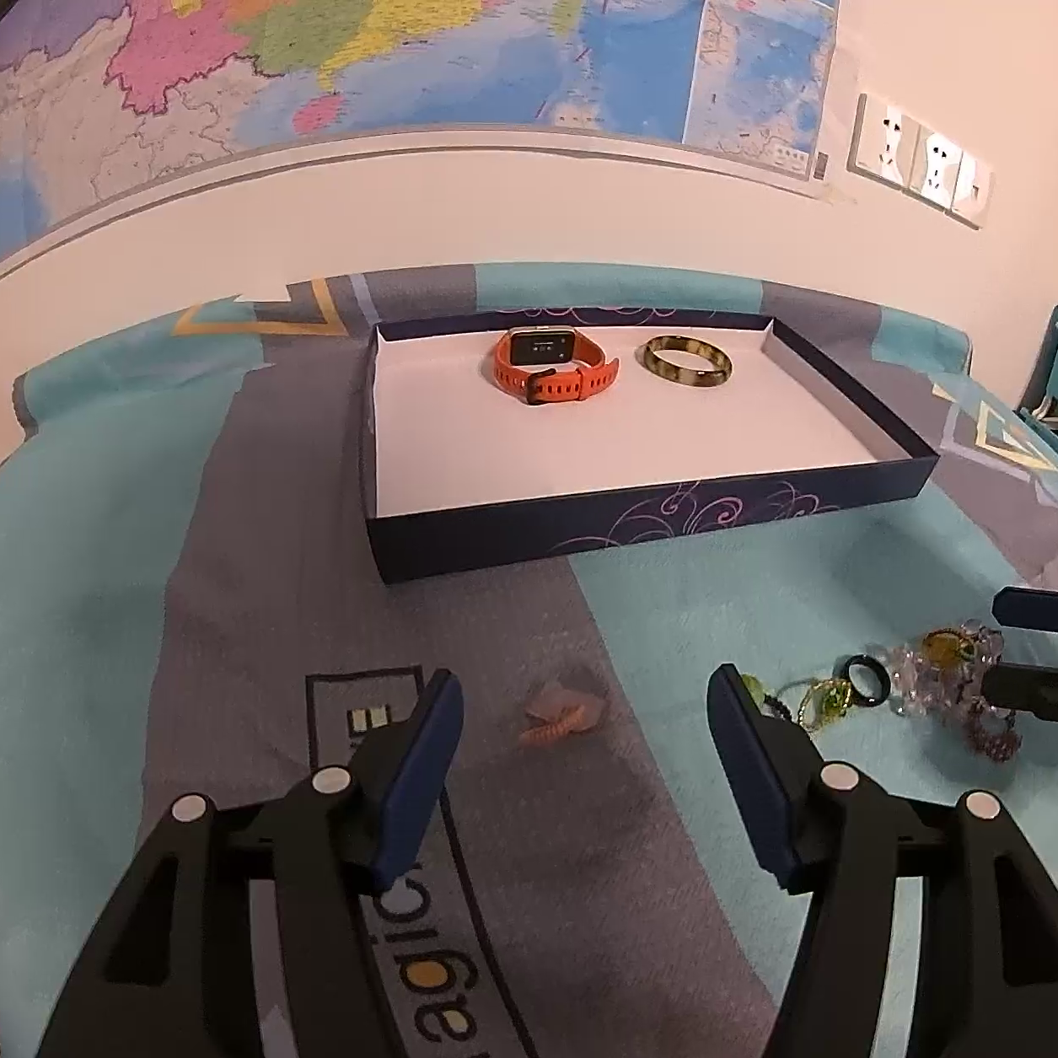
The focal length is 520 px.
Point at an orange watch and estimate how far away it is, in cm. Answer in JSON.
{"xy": [527, 348], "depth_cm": 30.2}
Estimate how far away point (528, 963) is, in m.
0.100
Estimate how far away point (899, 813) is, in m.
0.065
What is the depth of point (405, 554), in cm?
17.6
